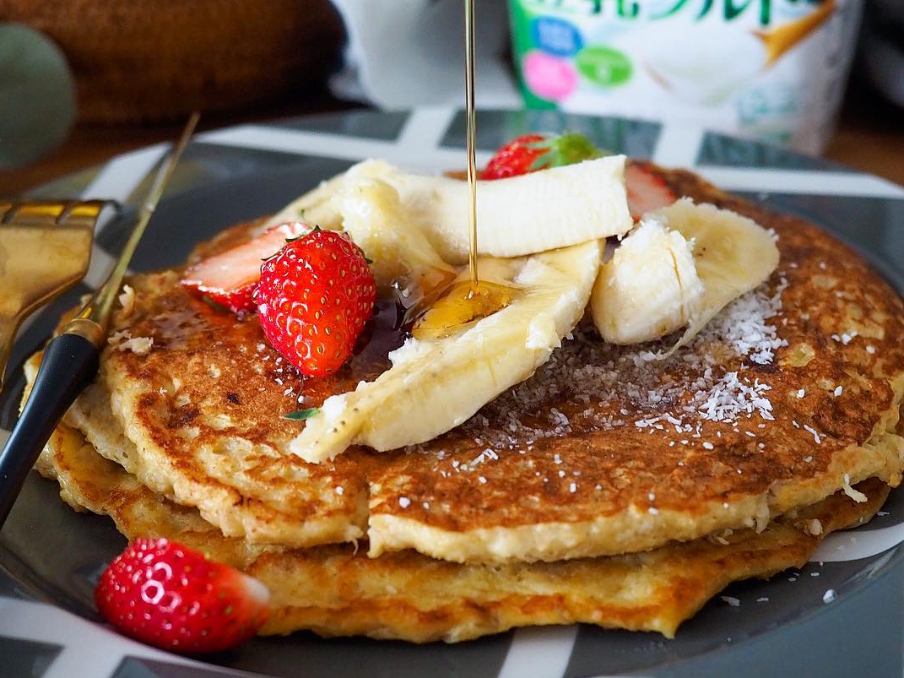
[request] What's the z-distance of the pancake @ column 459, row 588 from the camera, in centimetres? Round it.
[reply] approximately 42 centimetres
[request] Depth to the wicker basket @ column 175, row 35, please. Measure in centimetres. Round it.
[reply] approximately 60 centimetres
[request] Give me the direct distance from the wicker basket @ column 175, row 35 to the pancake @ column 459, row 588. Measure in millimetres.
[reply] approximately 241 millimetres
